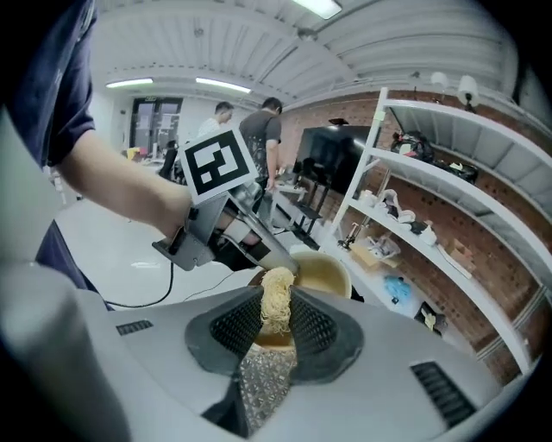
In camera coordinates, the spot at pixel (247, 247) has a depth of 13 cm.
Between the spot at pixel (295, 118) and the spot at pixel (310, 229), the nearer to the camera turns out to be the spot at pixel (310, 229).
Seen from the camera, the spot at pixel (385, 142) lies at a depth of 104 cm.
